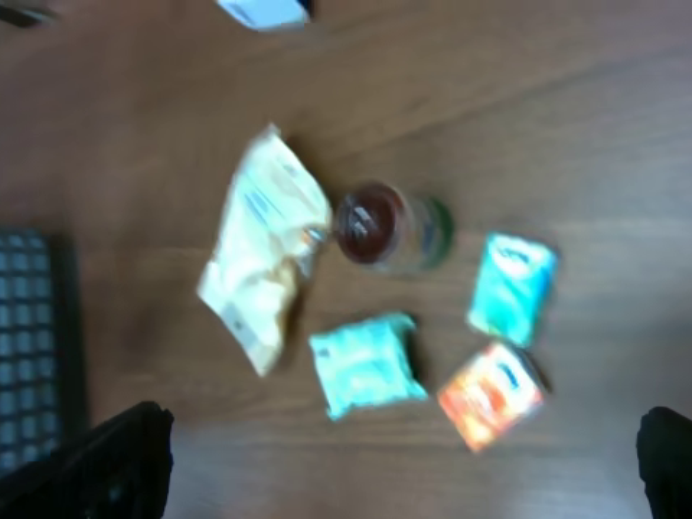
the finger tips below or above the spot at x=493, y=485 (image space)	above
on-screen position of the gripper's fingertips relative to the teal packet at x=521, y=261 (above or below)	below
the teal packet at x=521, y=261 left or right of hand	right
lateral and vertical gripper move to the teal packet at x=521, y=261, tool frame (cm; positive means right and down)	[8, 8]
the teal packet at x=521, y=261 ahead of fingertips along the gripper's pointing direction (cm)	24
